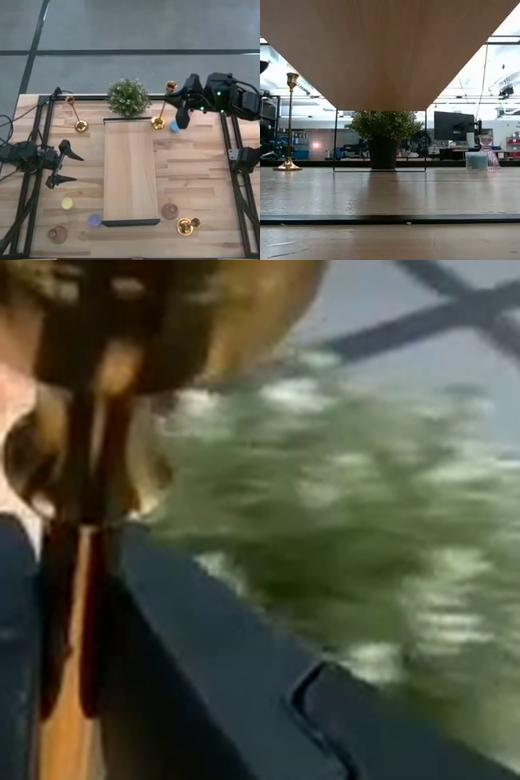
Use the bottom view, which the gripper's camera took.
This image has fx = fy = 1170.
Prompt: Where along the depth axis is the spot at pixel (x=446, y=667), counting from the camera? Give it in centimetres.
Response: Roughly 33 cm

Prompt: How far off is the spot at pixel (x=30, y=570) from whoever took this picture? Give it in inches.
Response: Roughly 4 in

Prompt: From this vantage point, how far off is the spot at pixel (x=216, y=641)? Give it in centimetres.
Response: Roughly 8 cm

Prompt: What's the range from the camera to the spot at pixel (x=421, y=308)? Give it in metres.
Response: Roughly 2.13 m

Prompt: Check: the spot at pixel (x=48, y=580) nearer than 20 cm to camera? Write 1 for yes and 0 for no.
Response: 1

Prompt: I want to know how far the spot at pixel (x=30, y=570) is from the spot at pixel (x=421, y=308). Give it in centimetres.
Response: Roughly 209 cm

